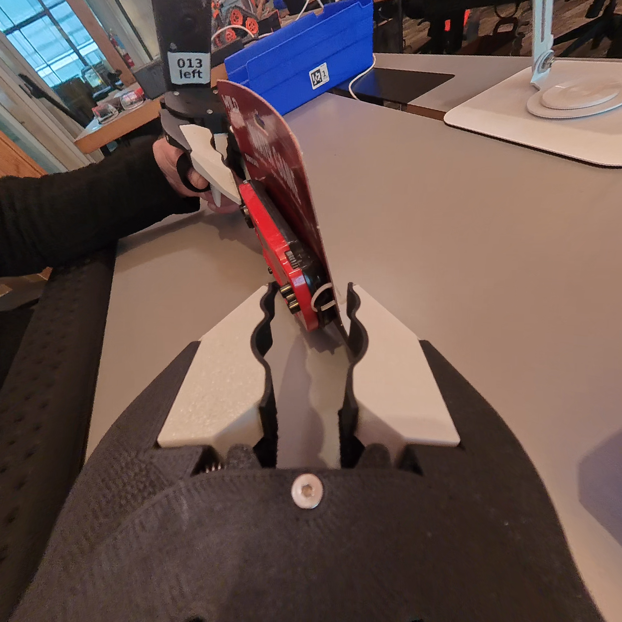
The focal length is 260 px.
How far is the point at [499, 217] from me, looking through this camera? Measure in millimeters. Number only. 224
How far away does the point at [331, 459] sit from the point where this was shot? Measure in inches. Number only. 6.2
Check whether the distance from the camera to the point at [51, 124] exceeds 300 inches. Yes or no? No.
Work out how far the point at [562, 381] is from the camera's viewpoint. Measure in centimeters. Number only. 14.4
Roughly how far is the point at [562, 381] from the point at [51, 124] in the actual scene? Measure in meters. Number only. 5.801
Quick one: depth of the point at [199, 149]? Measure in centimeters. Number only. 24.1
